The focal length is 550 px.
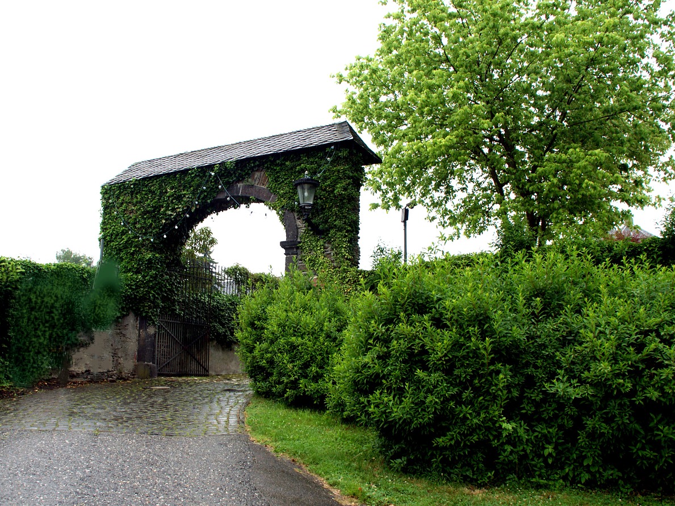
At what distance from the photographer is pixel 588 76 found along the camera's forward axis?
15354mm

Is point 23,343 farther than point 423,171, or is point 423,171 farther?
point 423,171

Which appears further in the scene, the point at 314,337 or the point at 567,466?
the point at 314,337

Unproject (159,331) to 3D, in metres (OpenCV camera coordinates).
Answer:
(-4.54, 2.00, 14.04)

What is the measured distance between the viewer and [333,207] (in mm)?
11867

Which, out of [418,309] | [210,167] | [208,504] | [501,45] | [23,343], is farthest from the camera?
[501,45]

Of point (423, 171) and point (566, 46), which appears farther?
point (423, 171)

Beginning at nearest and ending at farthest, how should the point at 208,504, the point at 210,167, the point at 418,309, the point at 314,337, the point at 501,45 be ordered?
the point at 208,504 → the point at 418,309 → the point at 314,337 → the point at 210,167 → the point at 501,45

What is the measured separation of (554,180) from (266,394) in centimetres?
951

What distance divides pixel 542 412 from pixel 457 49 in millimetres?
13837

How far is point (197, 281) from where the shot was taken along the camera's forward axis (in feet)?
50.4

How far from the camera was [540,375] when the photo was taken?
4.80 metres

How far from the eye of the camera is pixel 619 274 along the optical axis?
5550 mm

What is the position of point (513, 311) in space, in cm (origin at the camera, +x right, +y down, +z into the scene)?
(163, 55, 513)

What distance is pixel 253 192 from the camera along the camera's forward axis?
13081 mm

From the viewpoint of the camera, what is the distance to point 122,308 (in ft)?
43.0

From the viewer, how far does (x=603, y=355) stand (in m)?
4.53

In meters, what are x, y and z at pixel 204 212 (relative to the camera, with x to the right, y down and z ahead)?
(-3.40, -1.04, 14.11)

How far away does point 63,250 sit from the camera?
5817 cm

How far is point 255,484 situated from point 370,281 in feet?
18.0

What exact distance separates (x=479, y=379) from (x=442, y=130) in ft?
39.7

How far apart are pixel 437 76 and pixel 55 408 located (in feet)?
42.1

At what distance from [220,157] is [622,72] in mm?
11581
